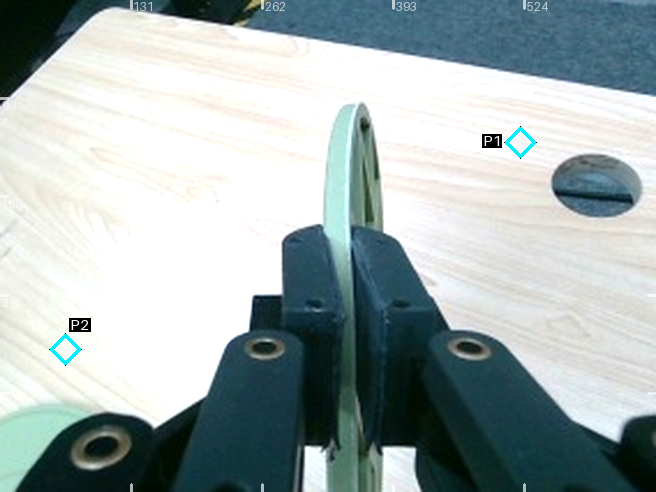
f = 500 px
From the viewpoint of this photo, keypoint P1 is 350 mm away.
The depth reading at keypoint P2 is 334 mm.
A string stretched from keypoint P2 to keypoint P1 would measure 343 mm.
